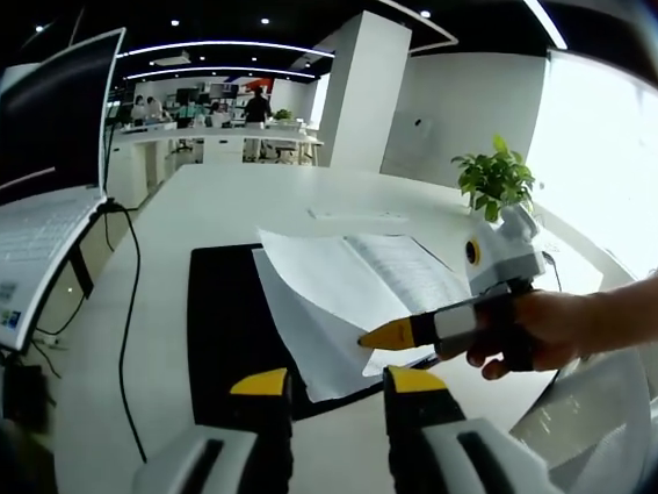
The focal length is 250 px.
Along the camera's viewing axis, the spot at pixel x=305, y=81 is 6.0 metres out.
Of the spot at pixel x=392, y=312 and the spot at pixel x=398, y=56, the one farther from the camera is the spot at pixel x=398, y=56.
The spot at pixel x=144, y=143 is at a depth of 1.9 metres.
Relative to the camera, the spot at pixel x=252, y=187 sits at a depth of 0.7 metres.
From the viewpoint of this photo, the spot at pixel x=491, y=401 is 0.2 metres away.
